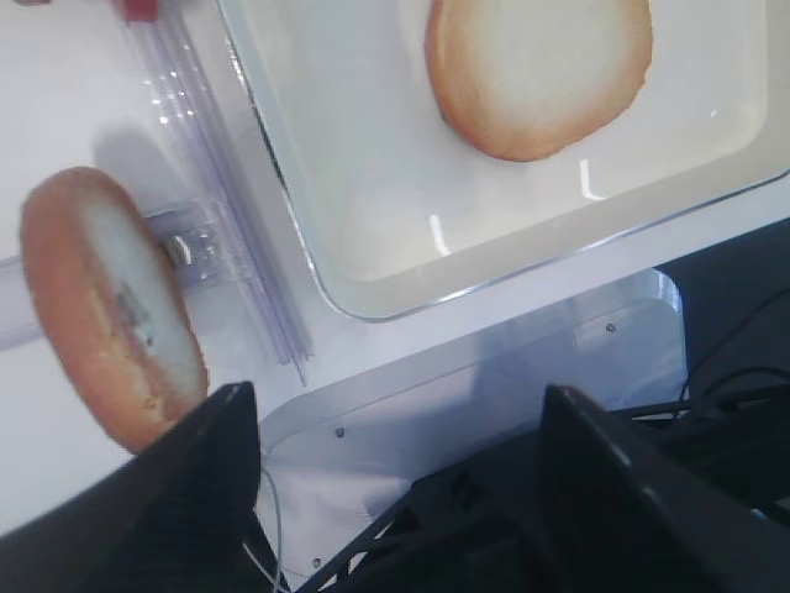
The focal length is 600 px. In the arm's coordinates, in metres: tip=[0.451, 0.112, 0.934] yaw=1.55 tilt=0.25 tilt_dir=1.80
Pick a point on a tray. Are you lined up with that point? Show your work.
Tray: at (410, 219)
Going straight down, the gripper lands at: (308, 228)
Offset right in the image: about 0.047 m
Offset up in the image: about 0.000 m
Image right, in the arm's axes = (cos(yaw), sin(yaw)) = (cos(1.55), sin(1.55)) = (0.021, 1.000)
Image up, in the arm's axes = (-sin(yaw), cos(yaw)) = (-1.000, 0.021)
Move = offset right * image right + offset up * image up = 0.047 * (0.021, 1.000) + 0.000 * (-1.000, 0.021) = (0.001, 0.047) m
Target = tip + move = (0.451, 0.112) + (0.001, 0.047) = (0.452, 0.159) m
Distance to move = sqrt(0.001^2 + 0.047^2) = 0.047 m
Lined up (within 0.02 m)? 0.047 >= 0.02, so no
